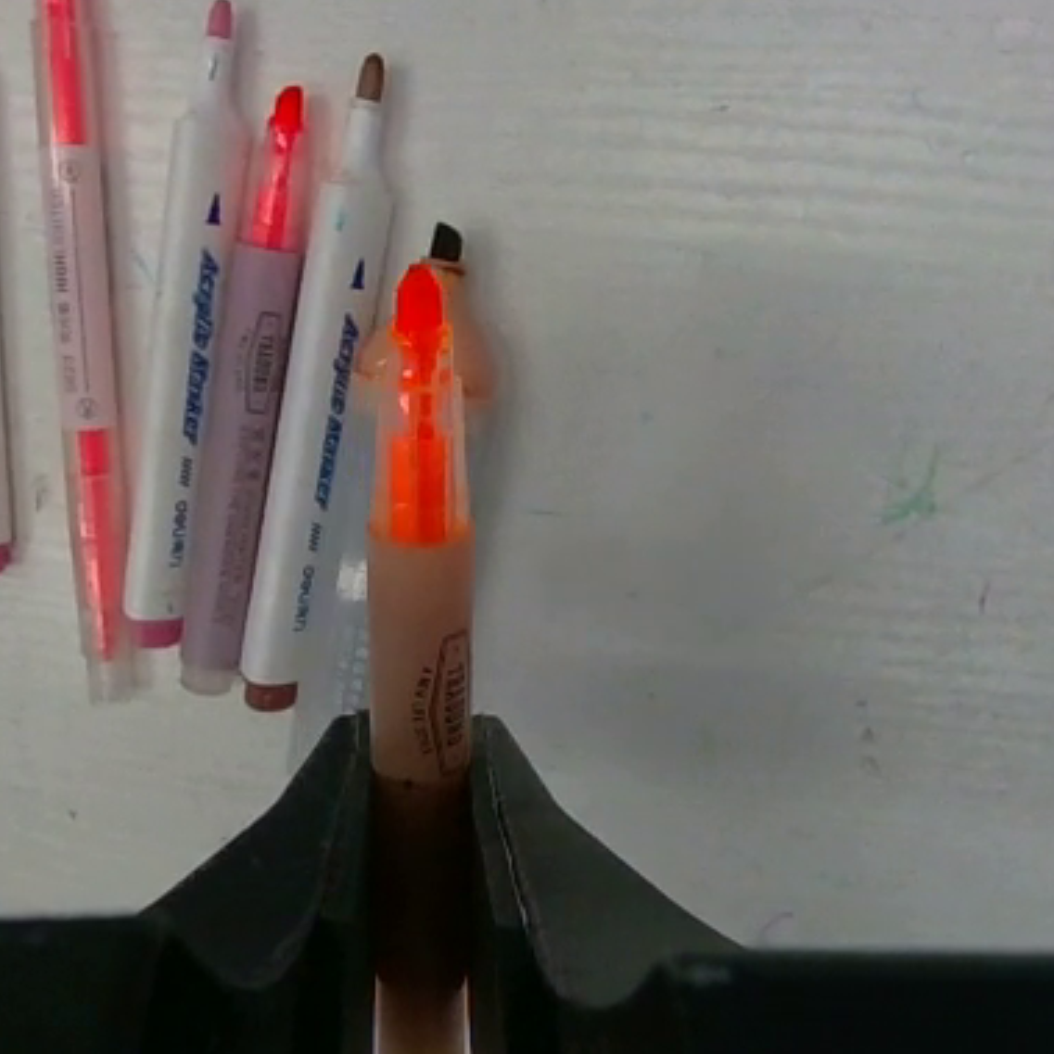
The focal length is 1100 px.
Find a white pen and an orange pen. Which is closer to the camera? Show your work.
White pen: at (343, 265), depth: about 17.6 cm
Orange pen: at (424, 552), depth: about 10.3 cm
Compare the depths: 10.3 < 17.6
Closer: orange pen
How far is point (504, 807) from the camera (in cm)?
10.5
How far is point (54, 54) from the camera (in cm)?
18.2
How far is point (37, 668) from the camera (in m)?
0.219
